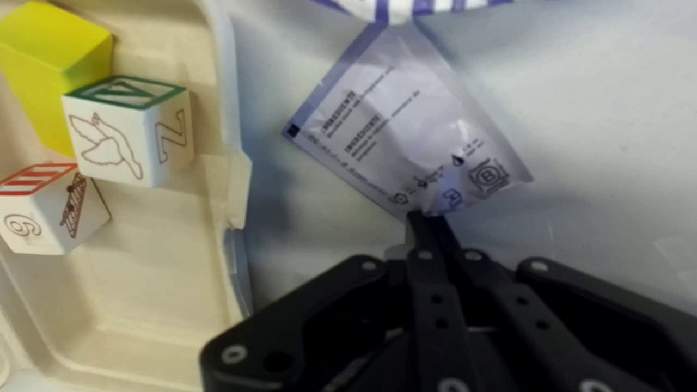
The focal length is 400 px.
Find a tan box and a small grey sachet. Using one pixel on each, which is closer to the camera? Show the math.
Tan box: at (147, 283), depth ~ 22.2 cm
Small grey sachet: at (403, 125), depth ~ 14.8 cm
Comparison: 14.8 < 22.2
Answer: small grey sachet
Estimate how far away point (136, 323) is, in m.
0.243
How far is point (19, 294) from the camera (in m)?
0.209
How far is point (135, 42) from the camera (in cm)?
15.1
